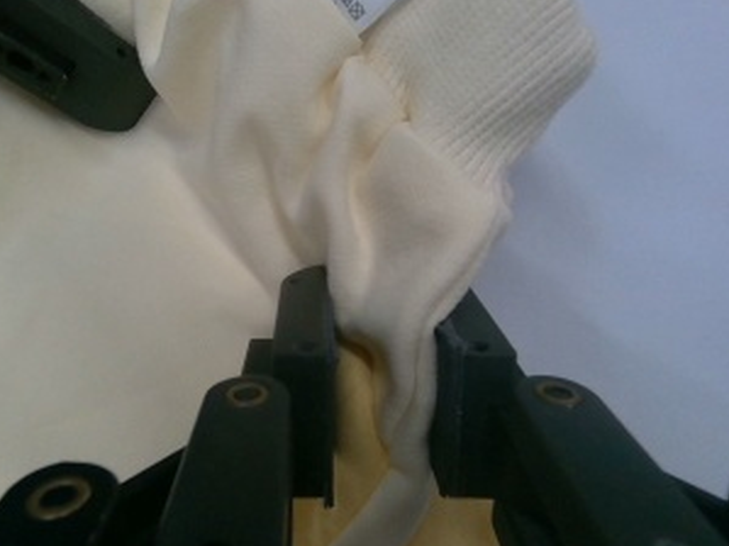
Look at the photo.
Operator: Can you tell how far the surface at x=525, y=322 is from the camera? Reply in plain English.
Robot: In camera coordinates, the surface at x=525, y=322 has a depth of 12.7 centimetres.
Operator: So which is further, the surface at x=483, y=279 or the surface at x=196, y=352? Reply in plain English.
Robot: Looking at the surface at x=483, y=279 and the surface at x=196, y=352, the one further back is the surface at x=483, y=279.
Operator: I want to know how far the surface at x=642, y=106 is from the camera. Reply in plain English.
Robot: The surface at x=642, y=106 has a depth from the camera of 14.7 centimetres.
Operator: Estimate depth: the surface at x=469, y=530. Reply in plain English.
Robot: The z-distance from the camera to the surface at x=469, y=530 is 8.8 centimetres.
